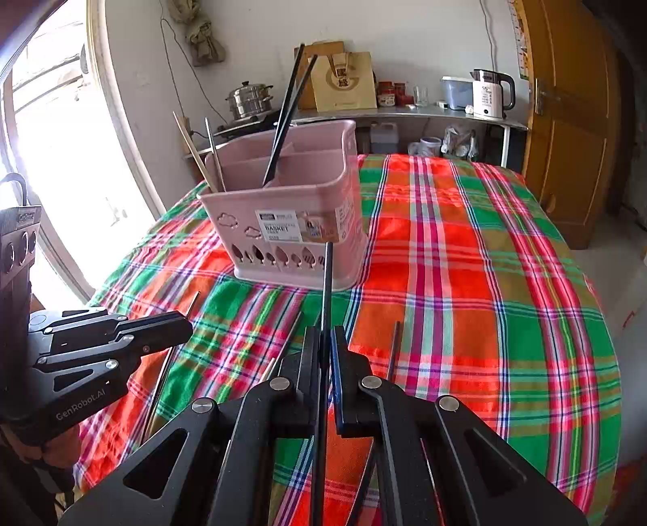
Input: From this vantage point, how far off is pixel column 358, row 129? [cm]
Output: 127.5 cm
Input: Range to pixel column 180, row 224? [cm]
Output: 42.7 cm
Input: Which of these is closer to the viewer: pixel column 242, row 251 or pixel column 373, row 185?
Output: pixel column 242, row 251
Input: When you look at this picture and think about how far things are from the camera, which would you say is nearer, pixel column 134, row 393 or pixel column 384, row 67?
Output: pixel column 134, row 393
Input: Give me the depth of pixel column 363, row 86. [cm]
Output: 97.4 cm
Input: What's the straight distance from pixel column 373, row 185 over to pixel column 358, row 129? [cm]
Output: 112.0 cm
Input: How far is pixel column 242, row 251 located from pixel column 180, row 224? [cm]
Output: 26.9 cm
